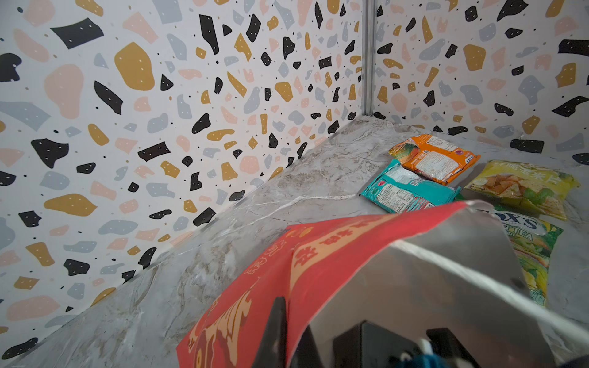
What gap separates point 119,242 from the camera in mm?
427

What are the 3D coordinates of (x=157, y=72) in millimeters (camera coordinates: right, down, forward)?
(-235, -196, 361)

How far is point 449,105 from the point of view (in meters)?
0.570

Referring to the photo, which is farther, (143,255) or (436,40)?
(436,40)

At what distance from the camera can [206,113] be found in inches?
17.22

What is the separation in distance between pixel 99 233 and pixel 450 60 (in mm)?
876

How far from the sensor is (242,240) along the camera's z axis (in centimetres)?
45.5

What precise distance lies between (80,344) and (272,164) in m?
0.519

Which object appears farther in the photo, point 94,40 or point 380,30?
point 380,30

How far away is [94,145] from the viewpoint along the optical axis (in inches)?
13.61

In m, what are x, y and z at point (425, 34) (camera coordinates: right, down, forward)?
(0.347, -0.380, 0.531)

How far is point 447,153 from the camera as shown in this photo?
45.4cm

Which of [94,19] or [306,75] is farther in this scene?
[306,75]

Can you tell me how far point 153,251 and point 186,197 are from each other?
5.59 inches

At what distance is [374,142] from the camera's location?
603mm

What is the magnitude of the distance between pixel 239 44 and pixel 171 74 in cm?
14.9

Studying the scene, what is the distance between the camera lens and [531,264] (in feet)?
0.919

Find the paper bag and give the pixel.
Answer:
(319, 254)
